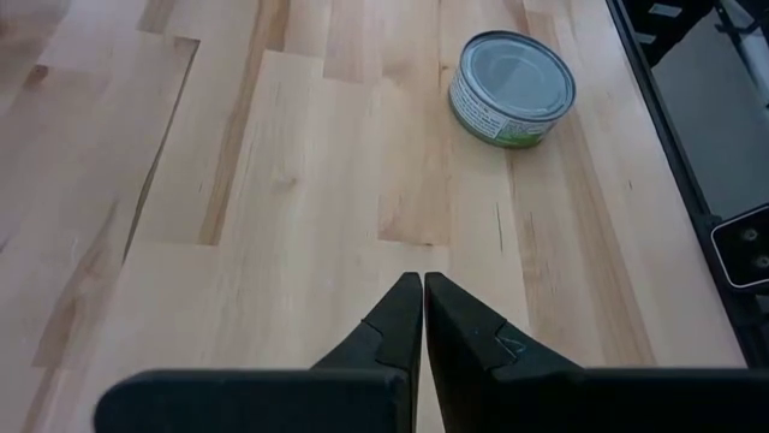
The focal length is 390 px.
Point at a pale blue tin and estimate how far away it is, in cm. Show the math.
Pixel: (511, 88)
Opposite edges: (457, 70), (566, 111)
Span in pixels = sqrt((566 - 457)^2 + (111 - 70)^2) = 116 px
Actual span ≈ 7.9 cm
Depth = focal length * actual span / span in pixels = 390 * 7.9 / 116 = 26.6 cm
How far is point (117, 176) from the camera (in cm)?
21.9
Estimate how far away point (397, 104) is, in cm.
28.1
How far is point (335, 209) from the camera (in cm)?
23.4
